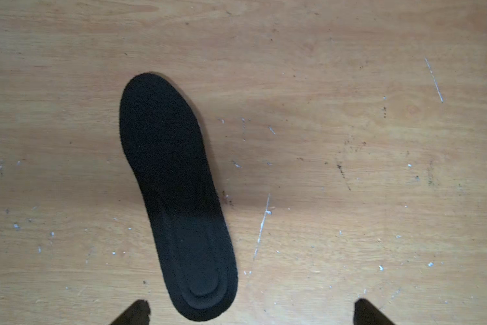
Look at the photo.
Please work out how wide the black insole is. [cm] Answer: approximately 7.0cm
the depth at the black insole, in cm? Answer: approximately 21.2cm
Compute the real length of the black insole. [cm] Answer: approximately 24.1cm
